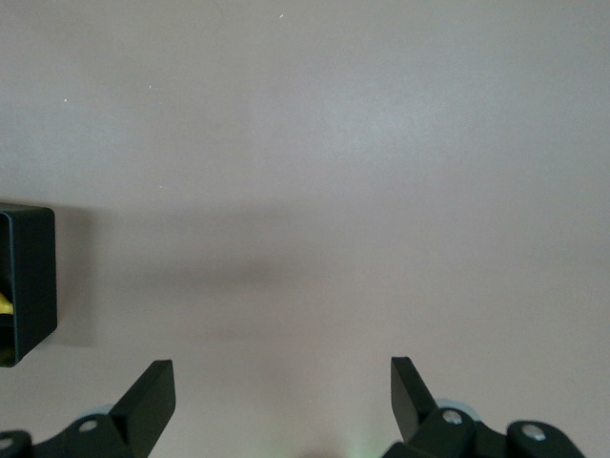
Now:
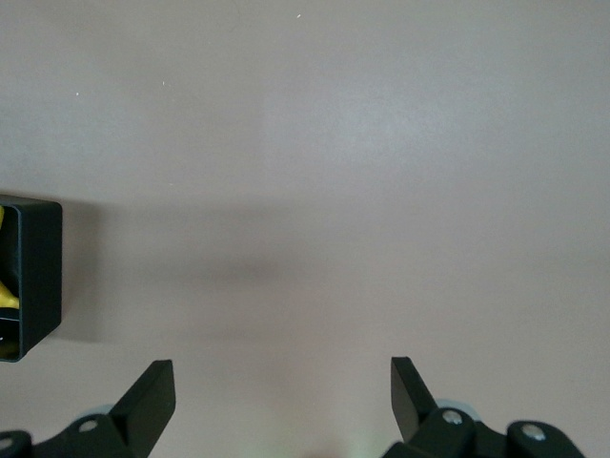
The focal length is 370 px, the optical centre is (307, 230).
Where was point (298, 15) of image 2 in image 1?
[281, 15]
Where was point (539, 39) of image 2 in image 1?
[521, 31]
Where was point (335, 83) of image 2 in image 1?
[320, 81]
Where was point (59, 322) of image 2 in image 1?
[55, 328]
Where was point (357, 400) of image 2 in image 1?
[354, 396]
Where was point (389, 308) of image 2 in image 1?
[382, 304]
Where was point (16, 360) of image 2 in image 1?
[12, 365]
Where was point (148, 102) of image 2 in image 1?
[135, 106]
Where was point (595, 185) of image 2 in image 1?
[582, 175]
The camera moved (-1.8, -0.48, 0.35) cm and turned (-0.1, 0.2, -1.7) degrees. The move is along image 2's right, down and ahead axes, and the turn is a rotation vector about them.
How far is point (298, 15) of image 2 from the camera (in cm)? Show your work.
Match in image 1: (281, 15)
Lens distortion: small
With the camera's turn undone = (281, 15) rotated by (0.1, -0.2, 1.7) degrees = (286, 13)
Shift in x = 286 - 298 = -12 px
Pixels from centre = 286 - 307 = -21 px
Depth = (focal length · move right - pixels from centre · move ahead) / shift = (370 · (-1.8) - (-21) · 0.35) / (-12) = (-666 - (-7.35)) / (-12) = -658.65 / (-12) = 54.9 cm
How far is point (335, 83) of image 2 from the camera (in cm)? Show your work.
Match in image 1: (320, 81)
Lens distortion: small
With the camera's turn undone = (320, 81) rotated by (0.1, -0.2, 1.7) degrees = (323, 81)
Shift in x = 323 - 335 = -12 px
Pixels from centre = 323 - 307 = 16 px
Depth = (focal length · move right - pixels from centre · move ahead) / shift = (370 · (-1.8) - 16 · 0.35) / (-12) = (-666 - 5.6) / (-12) = -671.6 / (-12) = 56.0 cm
